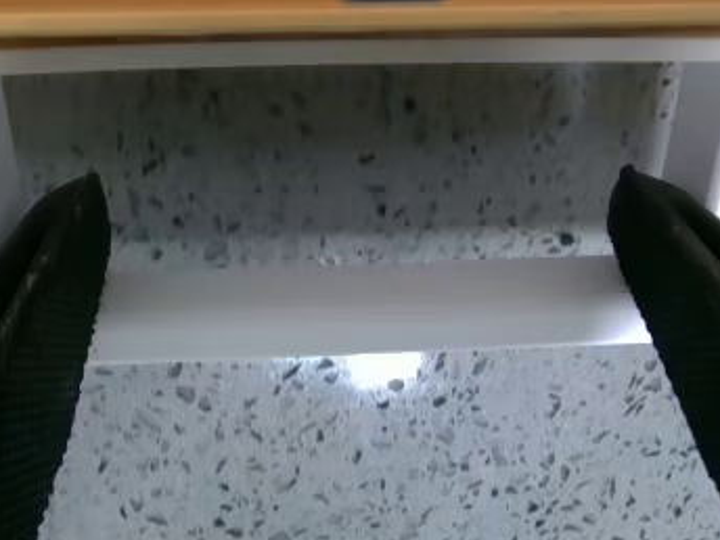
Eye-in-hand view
**Question:** At what distance from the camera does point [580, 405] appear? Use mm.
**Answer:** Around 173 mm.

**Question:** Would you say point [505, 80] sits under 63 mm away from the camera?
**Answer:** No.

**Question:** Is point [11, 480] more distant from the camera than 200 mm?
**Answer:** No.

**Question:** Give the depth of the white loop handle seen at [350, 302] relative to the camera. Use mm.
**Answer:** Around 121 mm.

**Question:** Range to point [455, 317]? Use mm.
**Answer:** Around 122 mm.

**Question:** Can you measure the white loop handle seen at [350, 302] to point [11, 480]? Use mm.
**Answer:** Around 62 mm.

**Question:** farther from camera: point [484, 505] or point [34, 197]?
**Answer:** Point [484, 505].

**Question:** How far off is point [218, 379] from whoever took this picture? Use mm.
**Answer:** Around 157 mm.

